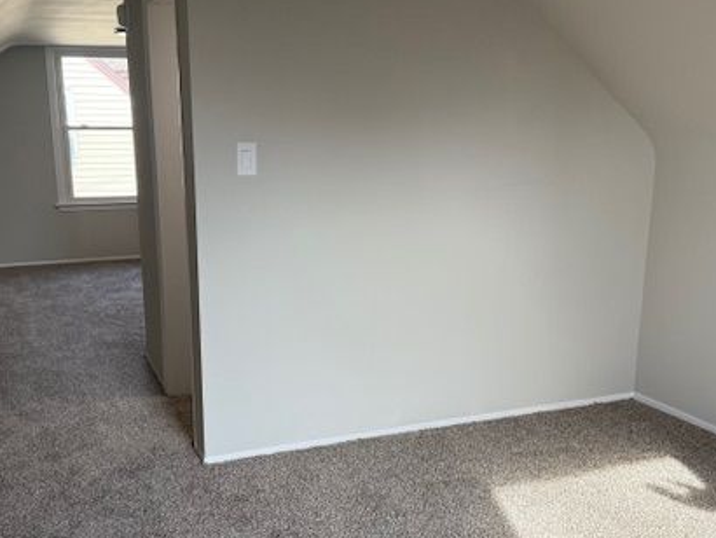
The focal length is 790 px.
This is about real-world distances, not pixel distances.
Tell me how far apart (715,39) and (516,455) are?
1.62 metres

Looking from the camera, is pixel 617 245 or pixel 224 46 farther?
pixel 617 245

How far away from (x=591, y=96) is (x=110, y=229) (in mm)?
5082

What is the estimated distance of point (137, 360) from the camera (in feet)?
14.0

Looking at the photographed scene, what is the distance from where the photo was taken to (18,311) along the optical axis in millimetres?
5305

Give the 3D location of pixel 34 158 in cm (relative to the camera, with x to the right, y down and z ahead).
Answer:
(-287, -98, 692)

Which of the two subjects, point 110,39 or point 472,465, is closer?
point 472,465

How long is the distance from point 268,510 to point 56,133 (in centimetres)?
535

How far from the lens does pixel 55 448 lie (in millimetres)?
3092

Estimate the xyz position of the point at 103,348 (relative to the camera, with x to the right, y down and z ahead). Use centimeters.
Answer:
(-147, 46, 448)

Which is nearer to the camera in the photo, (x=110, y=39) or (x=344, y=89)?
(x=344, y=89)

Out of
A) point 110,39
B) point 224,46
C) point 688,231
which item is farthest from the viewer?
point 110,39

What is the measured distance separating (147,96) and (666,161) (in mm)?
2257

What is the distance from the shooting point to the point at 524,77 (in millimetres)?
3235

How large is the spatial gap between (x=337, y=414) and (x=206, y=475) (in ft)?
1.96

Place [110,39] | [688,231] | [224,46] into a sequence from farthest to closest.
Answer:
[110,39] → [688,231] → [224,46]

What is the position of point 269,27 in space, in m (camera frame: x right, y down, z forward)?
(-0.31, -0.84, 2.80)

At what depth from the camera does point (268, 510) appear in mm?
2628

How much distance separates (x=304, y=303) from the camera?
9.95 ft

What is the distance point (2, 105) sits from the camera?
673 centimetres

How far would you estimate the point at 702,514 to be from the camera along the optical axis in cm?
269

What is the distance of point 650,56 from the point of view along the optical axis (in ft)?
9.76

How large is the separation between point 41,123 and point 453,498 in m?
5.59
